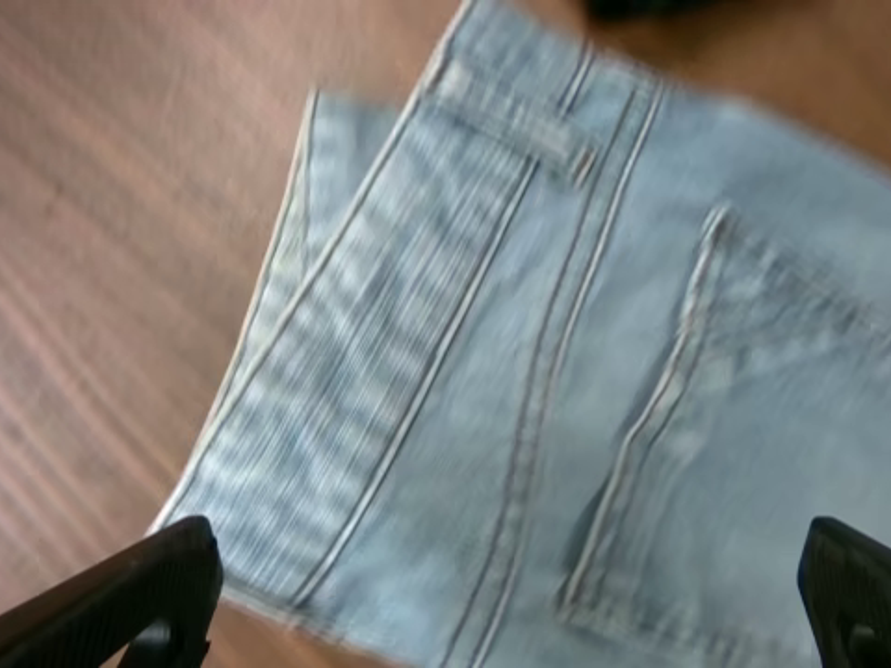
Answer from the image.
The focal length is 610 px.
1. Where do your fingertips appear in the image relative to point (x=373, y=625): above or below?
above
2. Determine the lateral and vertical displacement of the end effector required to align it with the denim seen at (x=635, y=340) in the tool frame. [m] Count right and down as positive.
(0.043, 0.023)
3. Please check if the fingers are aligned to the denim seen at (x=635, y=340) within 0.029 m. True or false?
false
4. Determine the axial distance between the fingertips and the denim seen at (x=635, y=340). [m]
0.119
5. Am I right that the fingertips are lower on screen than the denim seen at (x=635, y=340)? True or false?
true
